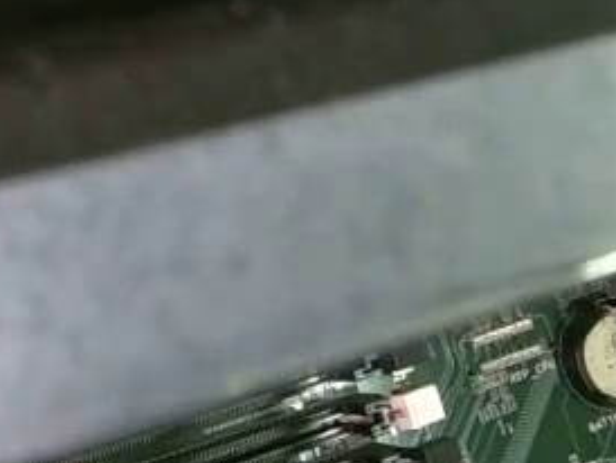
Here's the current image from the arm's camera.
Q1. How far into the scene is the spot at (495, 338), counting from the camera? Roughly is fine.
A1. 191 mm

Q2. Tell me the distance between the spot at (387, 387) and the spot at (495, 338). Roughly is fine.
A2. 28 mm

Q3. camera to the spot at (120, 461) distance pls
Roughly is fine.
A3. 163 mm

Q4. Next, the distance between the spot at (612, 441) and the spot at (560, 351). Roughly is fine.
A4. 21 mm

